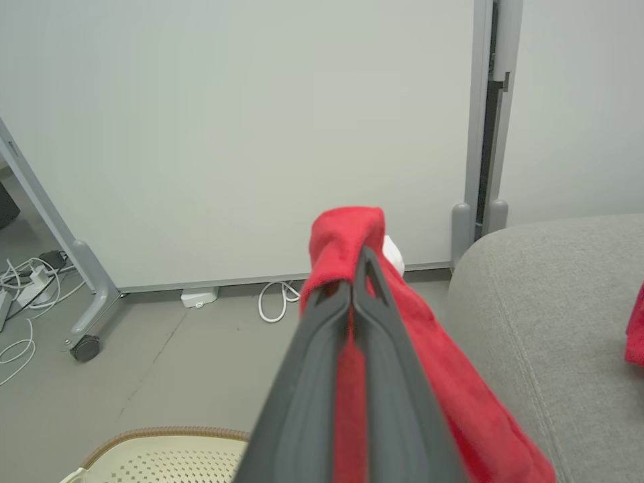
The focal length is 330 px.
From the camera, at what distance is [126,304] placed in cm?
102.5

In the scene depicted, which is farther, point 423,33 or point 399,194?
point 399,194

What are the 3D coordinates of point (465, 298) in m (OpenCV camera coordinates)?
(0.183, 0.074, 0.404)

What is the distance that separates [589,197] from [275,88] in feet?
2.284

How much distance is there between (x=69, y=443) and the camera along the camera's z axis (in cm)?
68.0

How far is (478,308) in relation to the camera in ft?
1.200

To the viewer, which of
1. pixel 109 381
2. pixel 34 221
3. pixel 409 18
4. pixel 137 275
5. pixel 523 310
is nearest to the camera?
pixel 523 310

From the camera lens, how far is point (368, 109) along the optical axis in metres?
0.614

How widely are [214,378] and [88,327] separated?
388 mm

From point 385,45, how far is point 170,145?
47.1cm

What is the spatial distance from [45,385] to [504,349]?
3.349ft

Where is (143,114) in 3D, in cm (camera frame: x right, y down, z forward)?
(-35.2, -25.2, 67.3)

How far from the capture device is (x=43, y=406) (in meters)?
0.771

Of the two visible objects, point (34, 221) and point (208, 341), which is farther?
point (34, 221)

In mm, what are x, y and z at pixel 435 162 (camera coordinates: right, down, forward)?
(232, -165, 656)

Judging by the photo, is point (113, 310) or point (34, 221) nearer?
point (113, 310)

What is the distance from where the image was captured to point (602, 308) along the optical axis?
0.272 metres

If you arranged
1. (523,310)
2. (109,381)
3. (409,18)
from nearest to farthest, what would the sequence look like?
(523,310)
(409,18)
(109,381)

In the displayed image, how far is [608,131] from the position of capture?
1.862 ft

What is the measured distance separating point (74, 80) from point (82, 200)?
0.279 m

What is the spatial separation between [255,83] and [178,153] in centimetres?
22.9

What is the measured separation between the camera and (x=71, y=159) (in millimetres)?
752

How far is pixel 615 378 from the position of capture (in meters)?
0.222
